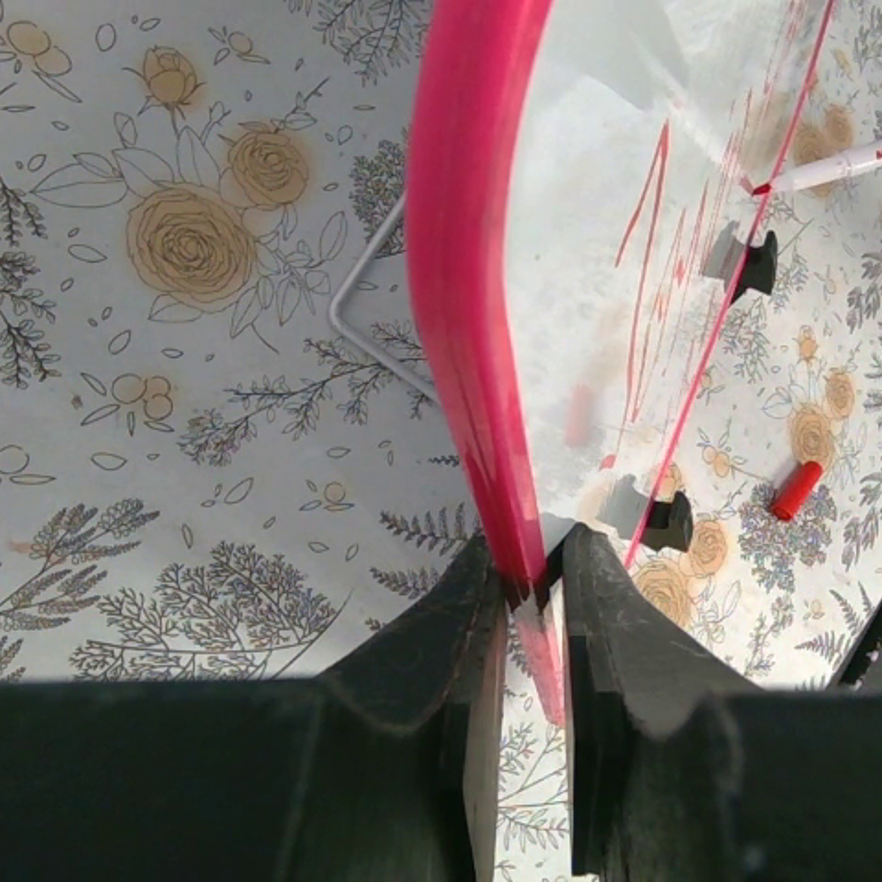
(1) Does dragging the red cap near [796, 487] rightward take it away from the middle of the image?
A) no B) yes
Solution: B)
(2) Does dragging the red cap near [796, 487] leftward take it away from the middle of the image?
A) yes B) no
Solution: B)
